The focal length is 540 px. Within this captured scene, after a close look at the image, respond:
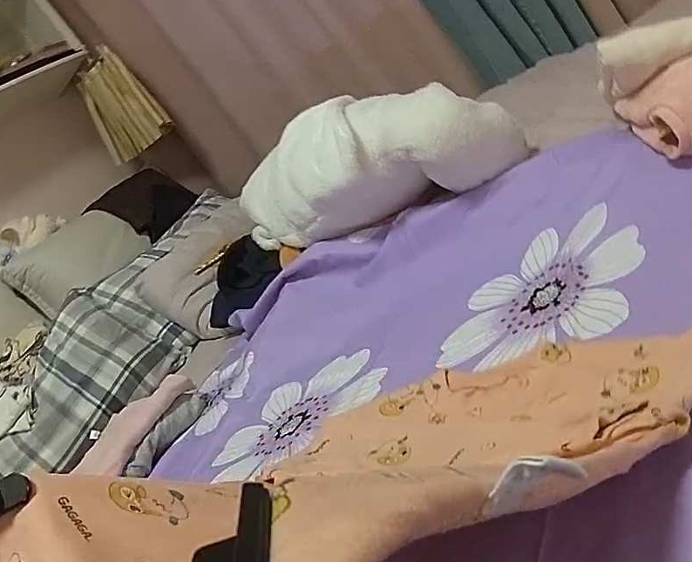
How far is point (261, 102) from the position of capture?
1718 millimetres

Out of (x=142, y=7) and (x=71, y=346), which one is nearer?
(x=71, y=346)

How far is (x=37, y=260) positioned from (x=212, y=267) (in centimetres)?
63.4

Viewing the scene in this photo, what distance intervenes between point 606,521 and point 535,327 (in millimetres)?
260

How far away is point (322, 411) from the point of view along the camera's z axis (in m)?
0.622

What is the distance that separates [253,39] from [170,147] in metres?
0.568

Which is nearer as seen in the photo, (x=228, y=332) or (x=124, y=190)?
(x=228, y=332)

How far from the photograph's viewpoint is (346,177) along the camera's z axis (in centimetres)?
76.7

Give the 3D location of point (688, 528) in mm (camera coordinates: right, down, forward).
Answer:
(199, 126, 232)

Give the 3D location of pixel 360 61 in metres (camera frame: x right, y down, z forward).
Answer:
(0.058, -0.663, 1.520)

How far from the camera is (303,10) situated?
1492mm

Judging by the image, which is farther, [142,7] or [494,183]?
[142,7]

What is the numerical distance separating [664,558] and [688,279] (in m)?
0.273

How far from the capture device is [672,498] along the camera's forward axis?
256 mm

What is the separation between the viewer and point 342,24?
147.7 cm

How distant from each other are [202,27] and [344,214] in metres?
1.185

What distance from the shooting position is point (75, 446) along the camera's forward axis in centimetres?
93.3

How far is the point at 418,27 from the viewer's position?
1.398 metres

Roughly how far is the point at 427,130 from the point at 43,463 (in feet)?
2.998

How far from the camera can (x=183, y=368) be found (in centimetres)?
117.3

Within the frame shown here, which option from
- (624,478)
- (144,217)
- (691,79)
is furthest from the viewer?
(144,217)

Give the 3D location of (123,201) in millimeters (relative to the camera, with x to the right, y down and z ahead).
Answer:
(-735, -285, 1680)

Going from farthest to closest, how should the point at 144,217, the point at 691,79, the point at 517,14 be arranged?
the point at 144,217
the point at 517,14
the point at 691,79
